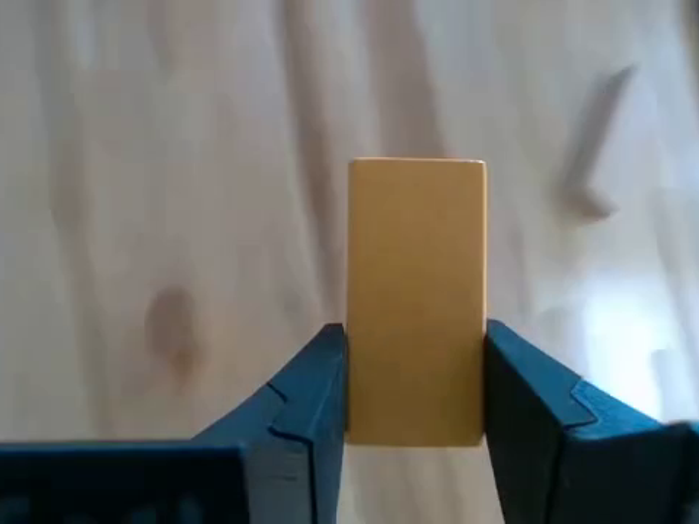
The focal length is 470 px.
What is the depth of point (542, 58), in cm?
31.4
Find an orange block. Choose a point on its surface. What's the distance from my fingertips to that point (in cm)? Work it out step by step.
Where the fingertips would meet: pixel (409, 344), depth ≈ 10.9 cm
Orange block: pixel (415, 277), depth ≈ 9.7 cm
Forward = object depth - fingertip depth = 9.7 - 10.9 = -1.2 cm
Right of the fingertips ≈ 0.0 cm
Down from the fingertips ≈ -1.6 cm
Straight-line distance = sqrt(forward^2 + right^2 + down^2) = sqrt((-1.2)^2 + 0.0^2 + (-1.6)^2) = 2.0 cm
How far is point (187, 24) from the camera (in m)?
0.207
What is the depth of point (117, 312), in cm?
17.7
